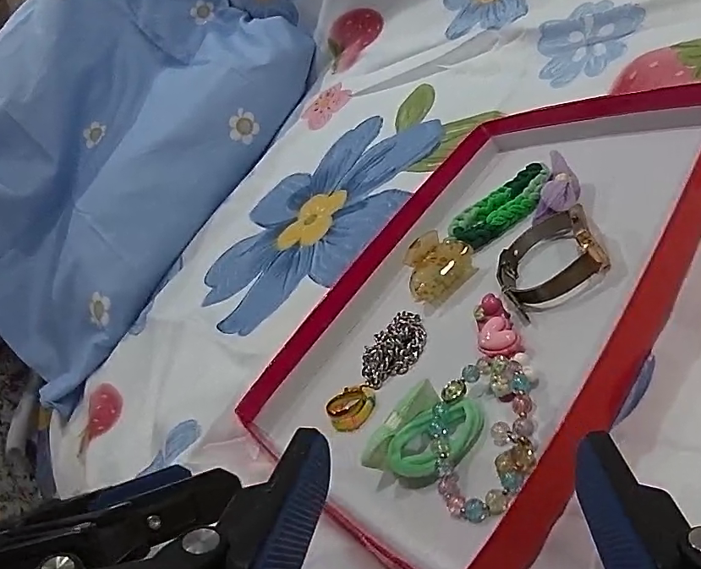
Depth estimate for point (660, 296), please.
Options: 0.301 m | 0.176 m
Answer: 0.176 m
Give the 3D distance separating point (524, 244) and point (331, 210).
Options: 0.496 m | 0.247 m | 0.996 m
Answer: 0.247 m
Is it point (524, 244) or point (280, 97) that's closer to the camera?
Options: point (280, 97) | point (524, 244)
Answer: point (524, 244)
Compare point (638, 258) with point (610, 386): which one is closer to the camera?
Options: point (610, 386) | point (638, 258)
Answer: point (610, 386)
